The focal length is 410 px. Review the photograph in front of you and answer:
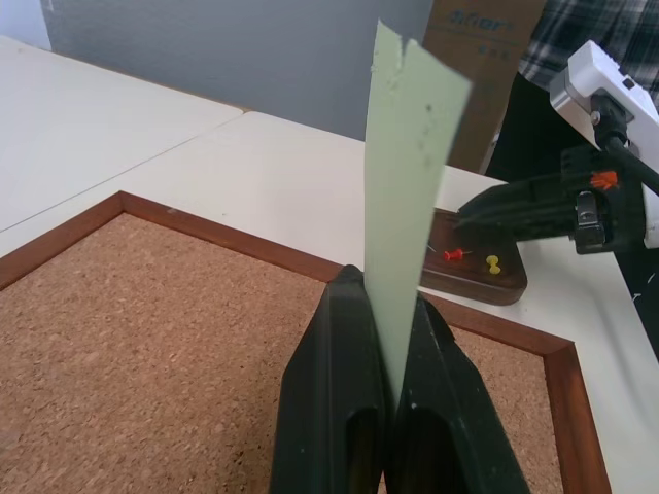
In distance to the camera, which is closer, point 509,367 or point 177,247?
point 509,367

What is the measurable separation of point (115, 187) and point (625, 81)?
1.022 feet

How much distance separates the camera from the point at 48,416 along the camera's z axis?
5.67 inches

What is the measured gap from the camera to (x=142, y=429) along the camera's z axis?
14.6 centimetres

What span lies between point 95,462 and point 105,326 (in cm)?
6.3

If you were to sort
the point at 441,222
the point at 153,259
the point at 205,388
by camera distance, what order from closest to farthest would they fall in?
the point at 205,388 → the point at 153,259 → the point at 441,222

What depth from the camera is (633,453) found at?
0.185 meters

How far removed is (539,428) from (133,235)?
0.234 m

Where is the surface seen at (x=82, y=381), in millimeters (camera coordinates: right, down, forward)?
(-97, 51, 157)

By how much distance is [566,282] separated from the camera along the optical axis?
0.293 meters

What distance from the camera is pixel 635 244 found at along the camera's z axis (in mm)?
214

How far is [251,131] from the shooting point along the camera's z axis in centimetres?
43.0

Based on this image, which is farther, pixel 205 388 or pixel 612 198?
pixel 612 198

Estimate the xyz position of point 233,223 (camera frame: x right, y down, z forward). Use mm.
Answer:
(-66, -18, 275)

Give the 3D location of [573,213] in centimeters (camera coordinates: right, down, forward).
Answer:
(13.8, -2.1, 22.6)

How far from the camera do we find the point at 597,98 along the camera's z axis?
0.186 m

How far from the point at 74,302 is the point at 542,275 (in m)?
0.295

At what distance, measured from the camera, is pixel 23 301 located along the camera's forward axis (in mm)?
184

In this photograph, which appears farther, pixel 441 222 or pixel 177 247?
pixel 441 222

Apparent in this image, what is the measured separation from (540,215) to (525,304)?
0.193 feet

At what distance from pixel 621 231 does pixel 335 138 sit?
31.0 centimetres

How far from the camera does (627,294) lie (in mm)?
295

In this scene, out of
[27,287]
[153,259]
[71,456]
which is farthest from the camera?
[153,259]
